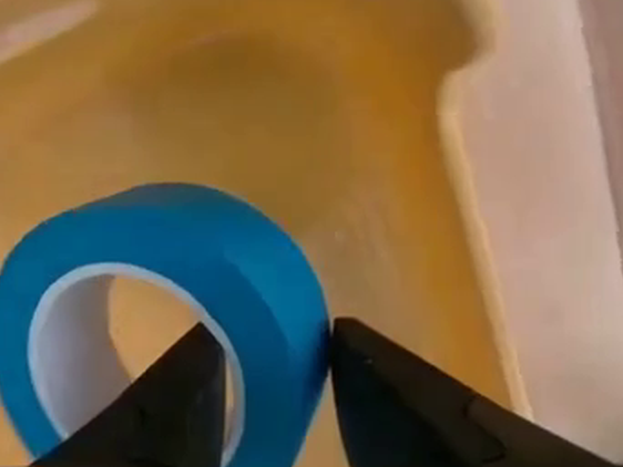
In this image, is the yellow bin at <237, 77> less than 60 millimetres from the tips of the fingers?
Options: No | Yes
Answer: No
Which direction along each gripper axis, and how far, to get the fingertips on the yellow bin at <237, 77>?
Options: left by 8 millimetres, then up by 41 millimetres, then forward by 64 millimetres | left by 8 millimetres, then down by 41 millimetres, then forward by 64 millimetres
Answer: left by 8 millimetres, then up by 41 millimetres, then forward by 64 millimetres
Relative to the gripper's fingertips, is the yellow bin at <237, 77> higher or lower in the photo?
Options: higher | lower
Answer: higher
